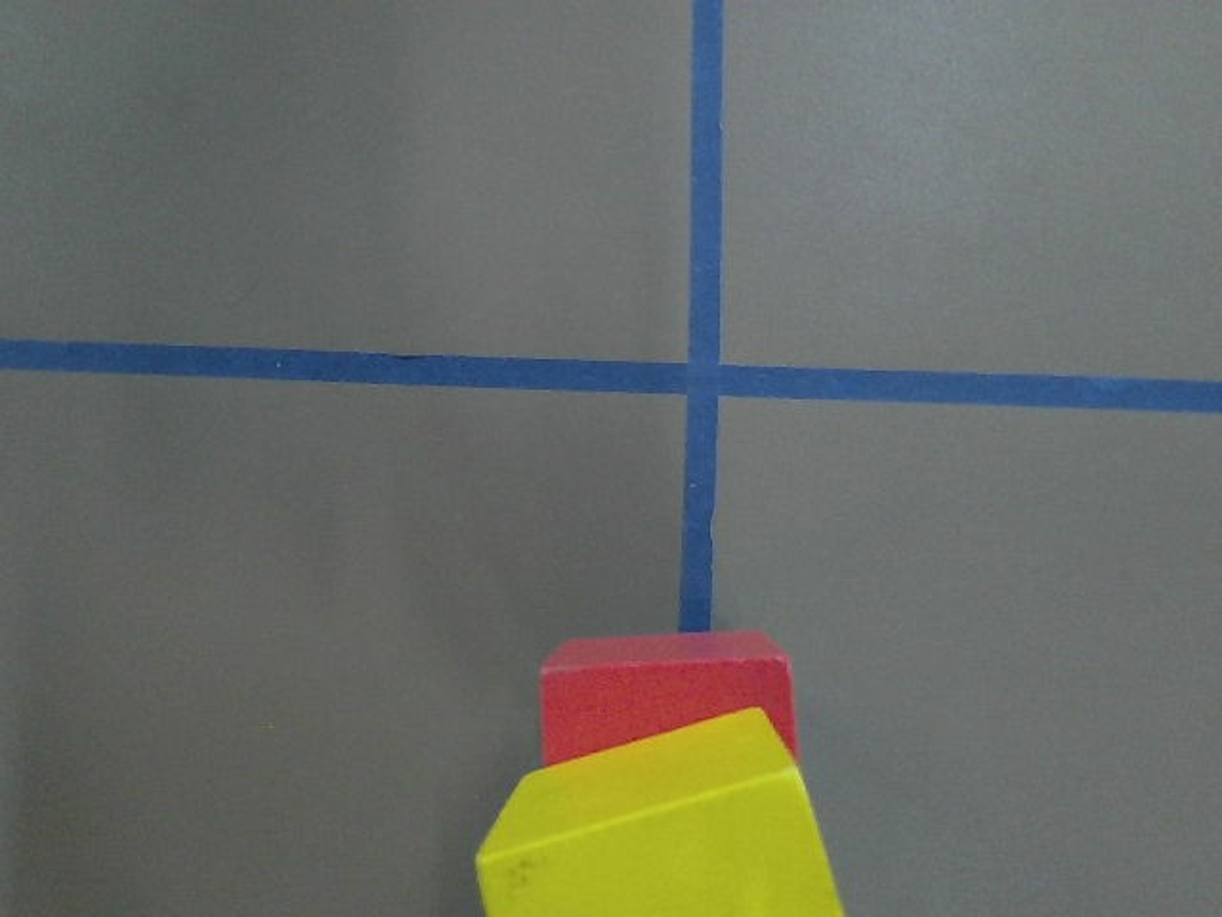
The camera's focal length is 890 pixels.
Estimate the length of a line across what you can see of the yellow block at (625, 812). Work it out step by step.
Physical size: about 5.5 cm
Edge pixels: (501, 812), (812, 812)
Apparent size = 812 - 501 = 311 px
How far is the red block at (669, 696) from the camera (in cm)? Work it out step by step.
Physical size: about 5.0 cm
Edge pixels: (543, 702), (791, 692)
Apparent size = sqrt((791 - 543)^2 + (702 - 692)^2) = 248 px
Depth = focal length * physical size / apparent size = 890 * 5.0 / 248 = 17.9 cm
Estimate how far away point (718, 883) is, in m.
0.139
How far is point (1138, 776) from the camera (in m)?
0.265
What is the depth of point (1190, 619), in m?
0.269
